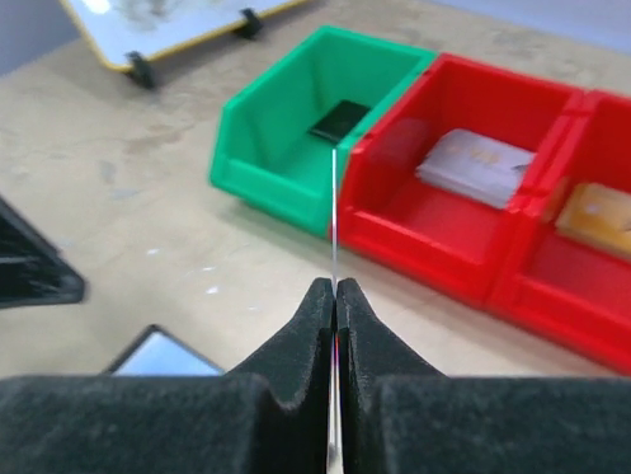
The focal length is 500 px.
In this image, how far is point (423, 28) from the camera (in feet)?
1.955

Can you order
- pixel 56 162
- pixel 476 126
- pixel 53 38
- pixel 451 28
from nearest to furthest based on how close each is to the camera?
pixel 476 126, pixel 56 162, pixel 451 28, pixel 53 38

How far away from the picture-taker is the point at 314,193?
1.219ft

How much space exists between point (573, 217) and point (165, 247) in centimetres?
32.3

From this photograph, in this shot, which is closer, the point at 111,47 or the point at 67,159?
the point at 67,159

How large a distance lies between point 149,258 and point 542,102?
1.102ft

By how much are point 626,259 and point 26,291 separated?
37.9 centimetres

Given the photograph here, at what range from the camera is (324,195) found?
1.198 ft

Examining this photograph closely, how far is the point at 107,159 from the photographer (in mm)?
505

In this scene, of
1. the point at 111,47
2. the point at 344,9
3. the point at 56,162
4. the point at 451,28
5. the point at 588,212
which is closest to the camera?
the point at 588,212

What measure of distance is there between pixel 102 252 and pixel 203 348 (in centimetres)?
14.0

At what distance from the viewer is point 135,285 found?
39.6 centimetres

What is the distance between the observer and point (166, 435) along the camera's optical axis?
0.032m

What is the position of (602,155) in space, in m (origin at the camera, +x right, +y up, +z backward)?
(0.219, 0.062, -0.368)

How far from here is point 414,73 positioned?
40.0cm

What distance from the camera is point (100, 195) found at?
0.472m

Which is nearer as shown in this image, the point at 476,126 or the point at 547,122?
the point at 547,122

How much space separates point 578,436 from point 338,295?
0.325 feet

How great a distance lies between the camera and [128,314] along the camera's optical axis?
14.91 inches

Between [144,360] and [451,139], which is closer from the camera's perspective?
[144,360]

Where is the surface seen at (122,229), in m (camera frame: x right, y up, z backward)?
(-0.167, 0.007, -0.439)

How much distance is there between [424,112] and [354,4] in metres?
0.332

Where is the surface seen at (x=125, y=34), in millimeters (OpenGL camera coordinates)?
(-212, 225, -561)
